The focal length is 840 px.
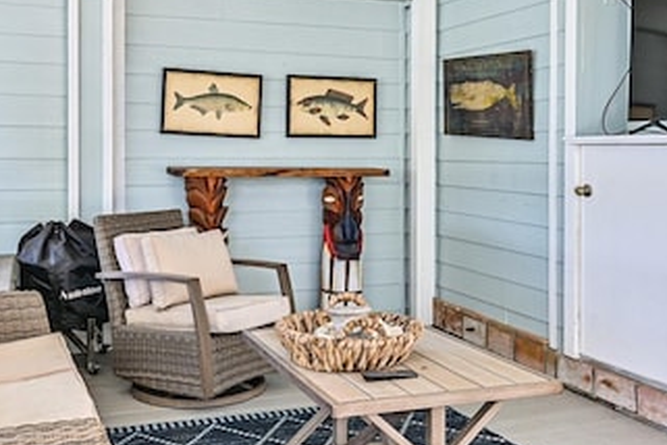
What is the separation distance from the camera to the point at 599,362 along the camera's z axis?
407 cm

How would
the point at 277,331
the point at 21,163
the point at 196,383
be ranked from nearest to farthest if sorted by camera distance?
the point at 277,331, the point at 196,383, the point at 21,163

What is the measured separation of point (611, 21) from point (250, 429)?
2640 mm

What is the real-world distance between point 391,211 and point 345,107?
2.58 feet

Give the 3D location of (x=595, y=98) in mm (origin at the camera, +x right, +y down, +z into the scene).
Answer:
(1320, -623, 4176)

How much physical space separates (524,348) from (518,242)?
58 cm

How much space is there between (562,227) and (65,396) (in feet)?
8.82

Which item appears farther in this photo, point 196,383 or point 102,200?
point 102,200

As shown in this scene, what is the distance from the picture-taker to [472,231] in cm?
518

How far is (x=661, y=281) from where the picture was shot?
3632mm

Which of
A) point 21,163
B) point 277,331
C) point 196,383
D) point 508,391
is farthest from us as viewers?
point 21,163

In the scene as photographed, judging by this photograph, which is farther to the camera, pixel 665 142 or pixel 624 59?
pixel 624 59

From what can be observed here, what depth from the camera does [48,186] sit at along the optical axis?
4.93 m

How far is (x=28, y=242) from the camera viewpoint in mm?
4596

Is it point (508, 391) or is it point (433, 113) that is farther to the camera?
point (433, 113)

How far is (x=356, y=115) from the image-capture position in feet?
18.4

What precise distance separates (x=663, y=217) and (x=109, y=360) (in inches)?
121

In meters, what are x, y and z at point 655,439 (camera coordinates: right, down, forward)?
(1.36, 0.91, 3.61)

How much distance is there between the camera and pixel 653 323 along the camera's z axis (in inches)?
145

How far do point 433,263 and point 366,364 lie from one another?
2.95m

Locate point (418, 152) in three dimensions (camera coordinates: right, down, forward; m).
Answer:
(0.56, -0.46, 5.52)

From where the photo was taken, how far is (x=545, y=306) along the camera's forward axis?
4.48 m

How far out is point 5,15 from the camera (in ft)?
15.6
